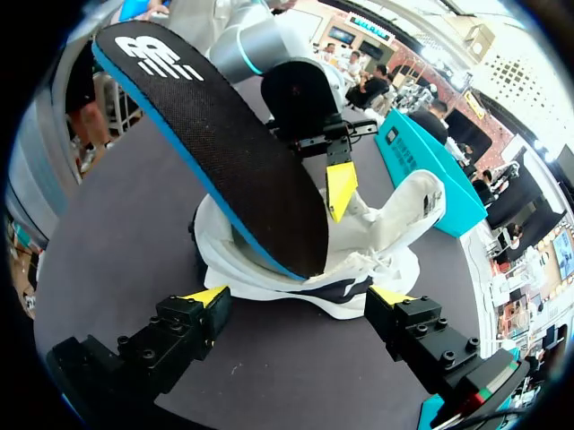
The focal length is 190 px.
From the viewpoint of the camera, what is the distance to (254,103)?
443mm

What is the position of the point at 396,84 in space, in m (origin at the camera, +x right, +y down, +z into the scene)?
(2.801, -3.923, 3.872)

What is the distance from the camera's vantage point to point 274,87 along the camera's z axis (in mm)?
146

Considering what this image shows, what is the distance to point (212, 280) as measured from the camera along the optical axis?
0.561ft

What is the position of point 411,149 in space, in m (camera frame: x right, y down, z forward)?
(0.284, -0.182, 0.398)

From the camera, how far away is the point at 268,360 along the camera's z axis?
15.5 centimetres

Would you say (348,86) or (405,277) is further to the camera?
(348,86)

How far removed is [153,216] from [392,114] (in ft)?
2.238

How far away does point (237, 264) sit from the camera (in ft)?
0.430

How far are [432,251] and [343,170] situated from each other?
375mm

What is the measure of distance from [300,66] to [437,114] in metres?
1.926

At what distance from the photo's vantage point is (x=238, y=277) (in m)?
0.147

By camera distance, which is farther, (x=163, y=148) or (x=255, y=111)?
(x=255, y=111)

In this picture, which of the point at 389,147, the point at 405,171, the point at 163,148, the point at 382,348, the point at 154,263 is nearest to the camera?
the point at 154,263

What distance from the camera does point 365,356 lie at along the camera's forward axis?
187 millimetres

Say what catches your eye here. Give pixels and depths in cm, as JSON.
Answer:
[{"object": "white shoe", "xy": [408, 210], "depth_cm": 15.6}]

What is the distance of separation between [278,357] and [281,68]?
28.4 cm

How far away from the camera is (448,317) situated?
269 millimetres
